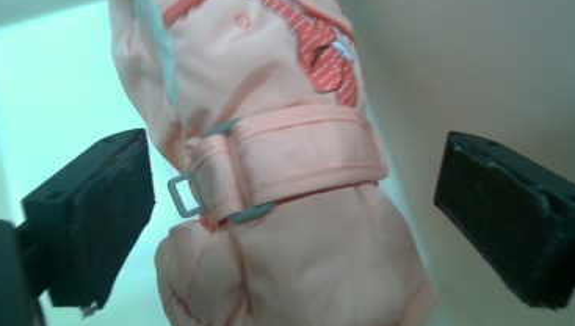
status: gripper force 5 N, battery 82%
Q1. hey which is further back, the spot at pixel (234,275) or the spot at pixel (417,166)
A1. the spot at pixel (417,166)

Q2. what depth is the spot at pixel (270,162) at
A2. 8.9 cm

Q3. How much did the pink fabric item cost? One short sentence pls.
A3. I can't tell its price from the photo.

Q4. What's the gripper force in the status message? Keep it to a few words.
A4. 5 N

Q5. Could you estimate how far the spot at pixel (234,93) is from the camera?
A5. 9.5 cm

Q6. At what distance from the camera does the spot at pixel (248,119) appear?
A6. 9.2 cm

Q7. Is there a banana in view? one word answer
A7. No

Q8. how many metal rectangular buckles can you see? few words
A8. Just one.

